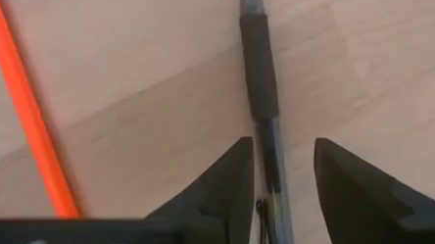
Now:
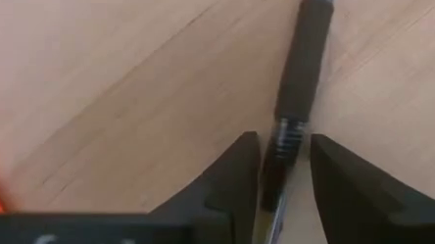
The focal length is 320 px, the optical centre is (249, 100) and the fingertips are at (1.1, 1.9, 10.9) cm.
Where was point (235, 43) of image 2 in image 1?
[279, 67]
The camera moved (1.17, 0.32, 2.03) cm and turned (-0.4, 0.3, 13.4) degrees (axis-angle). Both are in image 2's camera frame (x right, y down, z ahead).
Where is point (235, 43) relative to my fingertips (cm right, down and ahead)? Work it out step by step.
Same point in image 1: (279, 67)
Lens distortion: small
Corrected for the turn = (279, 67) rotated by (0.4, -0.3, -13.4) degrees = (269, 59)
Shift in x = 269 − 235 = 34 px
Pixels from centre = 269 − 249 = 20 px
Depth = (focal length × move right − pixels from centre × move ahead) ÷ shift = (320 × 1.17 − 20 × 2.03) ÷ 34 = (374.4 − 40.6) ÷ 34 = 333.8 ÷ 34 = 9.8 cm
Right of the camera = (x − centre x) × depth ÷ focal length = (235 − 249) × 9.8 ÷ 320 = -0.4 cm
Down from the camera = (y − centre y) × depth ÷ focal length = (43 − 100) × 9.8 ÷ 320 = -1.7 cm
Offset = (right, down, depth) − fingertips = (-0.4, -1.7, 9.8) − (1.1, 1.9, 10.9) = (-1.5, -3.6, -1.1) cm
Between the fingers? no
